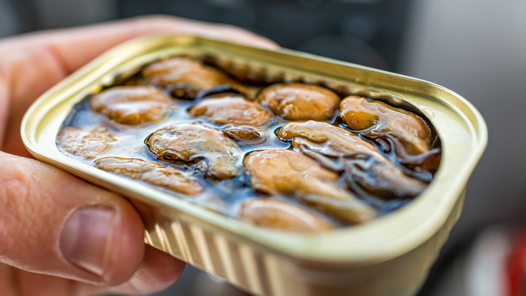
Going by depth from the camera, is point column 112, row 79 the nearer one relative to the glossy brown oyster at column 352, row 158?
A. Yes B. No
B
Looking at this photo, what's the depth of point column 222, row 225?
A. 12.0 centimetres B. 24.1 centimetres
A
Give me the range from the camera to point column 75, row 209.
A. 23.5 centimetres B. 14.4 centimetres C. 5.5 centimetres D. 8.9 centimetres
B
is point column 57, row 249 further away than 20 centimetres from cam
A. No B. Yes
A
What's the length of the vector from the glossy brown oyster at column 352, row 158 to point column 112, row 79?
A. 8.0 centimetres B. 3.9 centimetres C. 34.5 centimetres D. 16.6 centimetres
A
